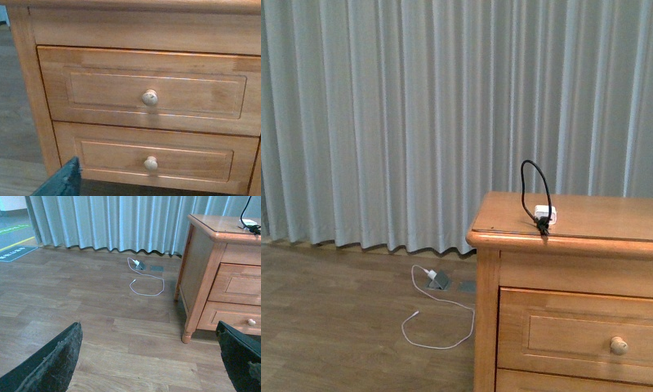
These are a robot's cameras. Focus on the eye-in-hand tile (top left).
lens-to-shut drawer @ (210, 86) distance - 0.493 m.
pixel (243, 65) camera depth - 0.465 m.
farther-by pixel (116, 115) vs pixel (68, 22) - 0.081 m.
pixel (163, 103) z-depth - 0.526 m.
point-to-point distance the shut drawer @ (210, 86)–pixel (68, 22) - 0.239 m.
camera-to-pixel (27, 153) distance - 0.909 m.
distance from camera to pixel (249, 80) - 0.475 m.
